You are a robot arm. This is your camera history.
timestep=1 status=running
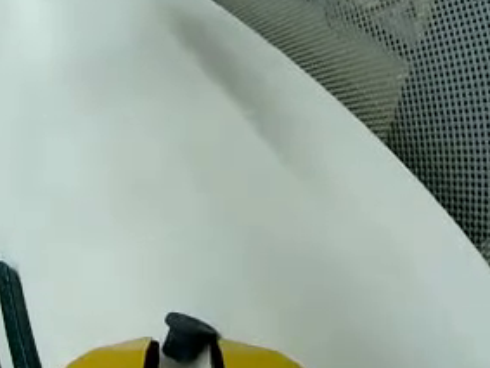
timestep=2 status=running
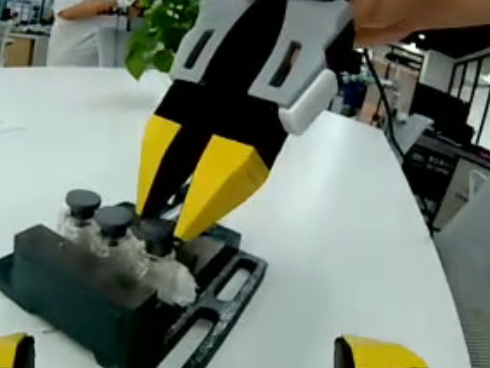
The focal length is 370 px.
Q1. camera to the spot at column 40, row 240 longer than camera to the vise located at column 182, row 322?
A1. No

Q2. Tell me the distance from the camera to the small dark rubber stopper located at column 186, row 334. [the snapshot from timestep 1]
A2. Around 4.6 inches

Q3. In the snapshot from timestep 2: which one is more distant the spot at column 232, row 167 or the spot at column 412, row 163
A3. The spot at column 412, row 163

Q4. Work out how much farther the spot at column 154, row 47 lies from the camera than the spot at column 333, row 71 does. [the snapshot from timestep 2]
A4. Around 23.1 inches

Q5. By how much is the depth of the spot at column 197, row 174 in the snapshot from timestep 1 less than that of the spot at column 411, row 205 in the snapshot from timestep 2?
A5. 16.7 inches

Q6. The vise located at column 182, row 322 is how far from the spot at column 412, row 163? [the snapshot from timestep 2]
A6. Around 128.9 inches

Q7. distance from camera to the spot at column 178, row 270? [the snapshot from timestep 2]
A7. Around 6.9 inches

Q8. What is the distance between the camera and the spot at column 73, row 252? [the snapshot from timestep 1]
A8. Around 5.8 inches

